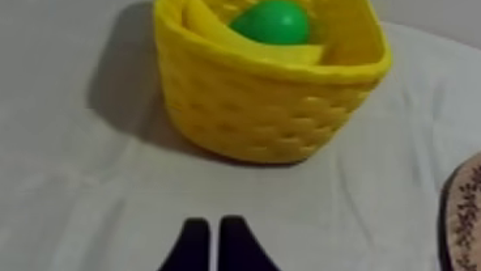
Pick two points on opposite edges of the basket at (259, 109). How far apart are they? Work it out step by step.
Physical size ≈ 17.3 cm
Opposite edges: (154, 13), (369, 91)
Size in pixels = √((369 - 154)² + (91 - 13)²) = 229 px
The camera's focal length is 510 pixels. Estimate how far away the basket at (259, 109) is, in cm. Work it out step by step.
Depth = focal length × physical size / size in pixels = 510 × 17.3 / 229 = 38.5 cm
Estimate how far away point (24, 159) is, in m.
0.393
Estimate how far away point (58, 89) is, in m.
0.464
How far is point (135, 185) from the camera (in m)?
0.388
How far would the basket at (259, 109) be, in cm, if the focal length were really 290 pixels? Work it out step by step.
Depth = focal length × physical size / size in pixels = 290 × 17.3 / 229 = 21.9 cm
